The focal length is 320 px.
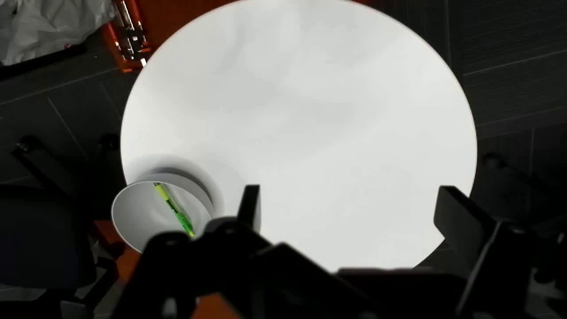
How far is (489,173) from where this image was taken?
4.790 ft

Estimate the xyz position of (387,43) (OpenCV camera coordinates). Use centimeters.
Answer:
(14.1, -16.3, 45.2)

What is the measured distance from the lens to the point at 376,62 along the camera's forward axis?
46.4cm

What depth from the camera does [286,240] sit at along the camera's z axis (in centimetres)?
63.8

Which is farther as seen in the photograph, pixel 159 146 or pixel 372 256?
pixel 372 256

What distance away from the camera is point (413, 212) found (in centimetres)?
59.3

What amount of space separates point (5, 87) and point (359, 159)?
1.542 m

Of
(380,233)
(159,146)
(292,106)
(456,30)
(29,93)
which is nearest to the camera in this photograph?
(292,106)

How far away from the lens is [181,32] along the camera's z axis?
17.95 inches

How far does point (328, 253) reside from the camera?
65.0cm

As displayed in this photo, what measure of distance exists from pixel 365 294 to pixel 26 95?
1709 millimetres

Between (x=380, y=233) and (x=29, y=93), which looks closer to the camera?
(x=380, y=233)

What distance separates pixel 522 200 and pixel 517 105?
0.481 m

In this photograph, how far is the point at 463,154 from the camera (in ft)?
1.744

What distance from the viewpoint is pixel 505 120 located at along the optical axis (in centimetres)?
136.2

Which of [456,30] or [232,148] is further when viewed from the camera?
[456,30]

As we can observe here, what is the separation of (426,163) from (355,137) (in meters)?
0.131

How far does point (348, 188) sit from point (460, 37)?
0.992m

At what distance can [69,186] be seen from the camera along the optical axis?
1.550 meters

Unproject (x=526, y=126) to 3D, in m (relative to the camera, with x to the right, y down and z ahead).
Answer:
(1.016, -0.147, 1.370)

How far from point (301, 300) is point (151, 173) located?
0.549m

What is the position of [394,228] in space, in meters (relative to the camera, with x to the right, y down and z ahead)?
(0.204, 0.128, 0.613)

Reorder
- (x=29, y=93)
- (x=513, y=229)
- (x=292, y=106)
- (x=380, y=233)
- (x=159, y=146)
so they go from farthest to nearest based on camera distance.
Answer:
(x=29, y=93), (x=380, y=233), (x=159, y=146), (x=292, y=106), (x=513, y=229)
